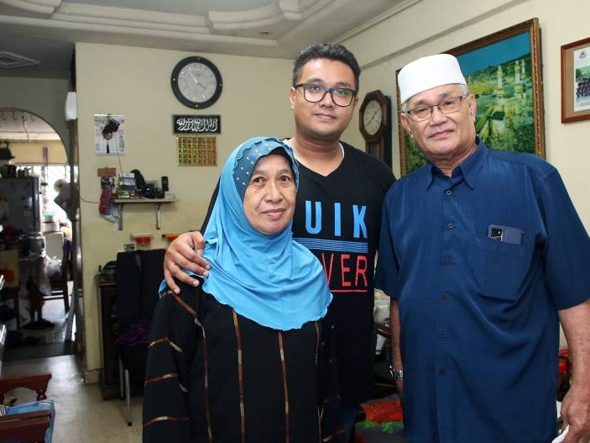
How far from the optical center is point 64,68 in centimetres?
486

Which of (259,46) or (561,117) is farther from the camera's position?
(259,46)

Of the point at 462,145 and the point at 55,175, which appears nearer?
the point at 462,145

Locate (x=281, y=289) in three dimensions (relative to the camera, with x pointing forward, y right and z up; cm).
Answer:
(126, -3, -16)

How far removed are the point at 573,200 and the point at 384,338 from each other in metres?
1.25

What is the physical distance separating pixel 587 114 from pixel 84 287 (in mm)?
3721

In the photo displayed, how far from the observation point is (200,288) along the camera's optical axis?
123 centimetres

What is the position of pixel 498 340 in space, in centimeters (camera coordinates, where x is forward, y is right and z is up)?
(127, 49, -28)

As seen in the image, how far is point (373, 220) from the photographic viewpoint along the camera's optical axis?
159 cm

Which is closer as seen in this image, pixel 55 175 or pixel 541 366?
pixel 541 366

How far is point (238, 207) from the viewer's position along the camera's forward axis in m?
1.26

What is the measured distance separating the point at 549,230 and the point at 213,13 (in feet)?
10.2

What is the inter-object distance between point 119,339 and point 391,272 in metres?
2.67

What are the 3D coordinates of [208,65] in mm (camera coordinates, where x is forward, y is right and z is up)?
(4432, -735, 1326)

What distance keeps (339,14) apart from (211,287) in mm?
2852

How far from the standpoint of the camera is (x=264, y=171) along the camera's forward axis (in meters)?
1.26

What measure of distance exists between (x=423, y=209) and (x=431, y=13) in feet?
6.99

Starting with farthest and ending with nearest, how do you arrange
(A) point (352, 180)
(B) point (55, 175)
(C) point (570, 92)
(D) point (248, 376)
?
(B) point (55, 175) → (C) point (570, 92) → (A) point (352, 180) → (D) point (248, 376)

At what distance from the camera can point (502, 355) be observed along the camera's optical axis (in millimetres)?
1283

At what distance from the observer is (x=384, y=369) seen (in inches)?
113

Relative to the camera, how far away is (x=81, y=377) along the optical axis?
14.7 ft

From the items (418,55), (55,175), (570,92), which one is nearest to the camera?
(570,92)

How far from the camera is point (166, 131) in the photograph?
14.3 ft
